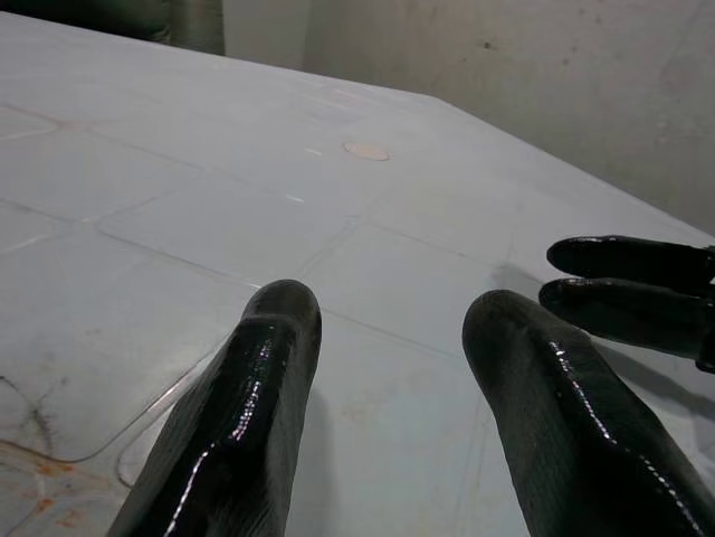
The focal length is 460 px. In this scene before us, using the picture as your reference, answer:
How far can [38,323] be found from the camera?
0.168 meters

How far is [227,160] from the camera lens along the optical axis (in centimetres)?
34.9

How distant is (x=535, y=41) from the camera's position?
34.95 inches

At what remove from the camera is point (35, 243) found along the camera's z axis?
0.681ft

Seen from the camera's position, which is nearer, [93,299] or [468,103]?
[93,299]

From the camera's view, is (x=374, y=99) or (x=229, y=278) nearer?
(x=229, y=278)

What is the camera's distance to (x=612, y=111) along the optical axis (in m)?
0.849

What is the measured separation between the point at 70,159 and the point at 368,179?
22.1 cm

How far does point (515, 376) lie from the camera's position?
7.9 centimetres

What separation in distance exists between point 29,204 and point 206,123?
20.7cm

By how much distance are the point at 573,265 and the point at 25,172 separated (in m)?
0.323

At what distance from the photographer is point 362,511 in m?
0.138

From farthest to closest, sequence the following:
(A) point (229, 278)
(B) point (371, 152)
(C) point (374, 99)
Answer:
(C) point (374, 99), (B) point (371, 152), (A) point (229, 278)

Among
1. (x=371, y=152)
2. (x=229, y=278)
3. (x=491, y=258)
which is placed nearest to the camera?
(x=229, y=278)

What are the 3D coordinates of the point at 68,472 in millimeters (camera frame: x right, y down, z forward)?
(-82, 57, 126)

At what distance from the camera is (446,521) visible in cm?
14.3

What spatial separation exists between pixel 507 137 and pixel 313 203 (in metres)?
0.610

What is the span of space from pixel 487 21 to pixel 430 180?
27.25 inches

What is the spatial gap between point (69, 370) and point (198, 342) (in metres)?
0.044

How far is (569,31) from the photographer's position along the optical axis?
2.829 ft

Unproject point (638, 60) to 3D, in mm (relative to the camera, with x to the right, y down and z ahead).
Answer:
(510, -386, 828)

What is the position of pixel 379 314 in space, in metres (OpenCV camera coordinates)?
(0.009, 0.023, 0.230)

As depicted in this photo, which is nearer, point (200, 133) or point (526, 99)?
point (200, 133)
